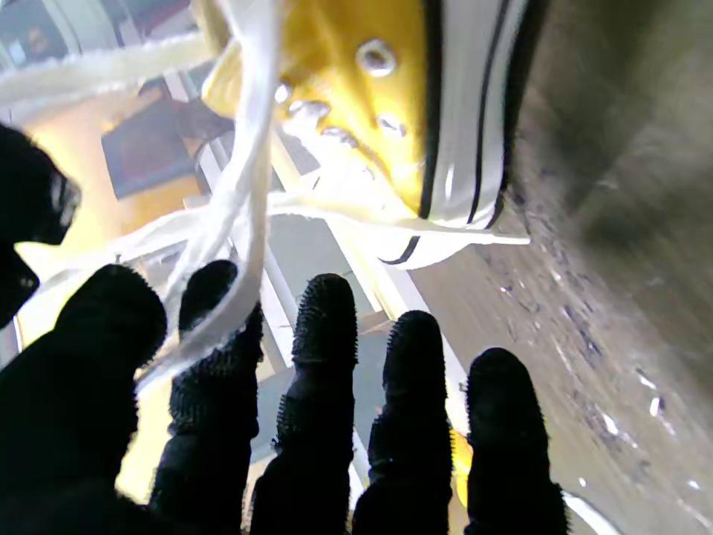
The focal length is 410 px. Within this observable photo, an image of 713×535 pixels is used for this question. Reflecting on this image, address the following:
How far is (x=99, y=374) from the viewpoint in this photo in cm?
5.9

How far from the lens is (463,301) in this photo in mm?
269

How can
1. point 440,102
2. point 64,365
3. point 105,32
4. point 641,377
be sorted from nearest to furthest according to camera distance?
point 64,365 < point 440,102 < point 641,377 < point 105,32

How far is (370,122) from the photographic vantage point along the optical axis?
0.304 feet

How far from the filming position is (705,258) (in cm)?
8.6

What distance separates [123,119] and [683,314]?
69.3 centimetres

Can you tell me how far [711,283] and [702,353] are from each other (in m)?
0.020

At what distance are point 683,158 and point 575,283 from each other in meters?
0.060

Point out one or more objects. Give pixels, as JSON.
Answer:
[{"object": "white lace strand", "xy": [237, 223]}]

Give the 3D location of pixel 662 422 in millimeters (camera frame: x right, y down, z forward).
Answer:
(86, 44, 125)

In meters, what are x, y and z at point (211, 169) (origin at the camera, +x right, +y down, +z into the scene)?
(-0.204, -0.136, 0.552)

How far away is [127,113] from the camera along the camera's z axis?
59.4cm

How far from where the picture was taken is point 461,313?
0.925ft

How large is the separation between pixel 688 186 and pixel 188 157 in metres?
0.580

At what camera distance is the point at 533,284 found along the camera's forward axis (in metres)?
0.162

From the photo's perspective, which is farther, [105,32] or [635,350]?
[105,32]

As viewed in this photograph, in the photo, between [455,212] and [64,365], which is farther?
[455,212]

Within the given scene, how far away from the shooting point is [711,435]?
0.108 m
